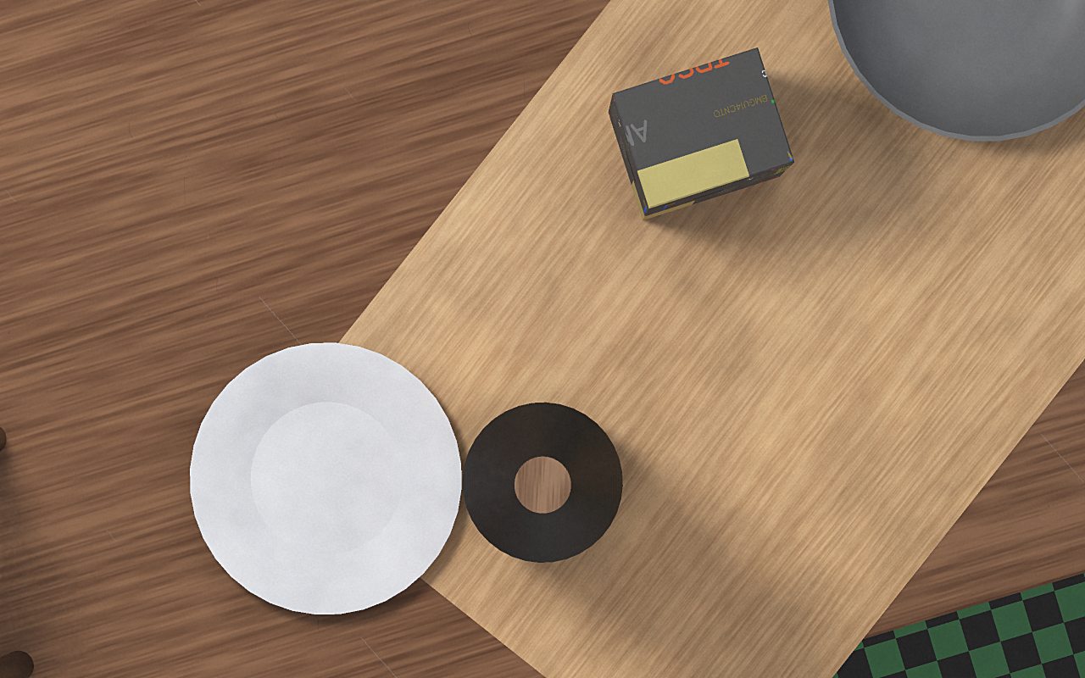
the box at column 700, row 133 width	0.10m
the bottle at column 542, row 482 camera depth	2.30m
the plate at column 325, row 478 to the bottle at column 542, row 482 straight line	0.33m
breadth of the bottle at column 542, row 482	0.09m
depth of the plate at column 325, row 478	2.61m
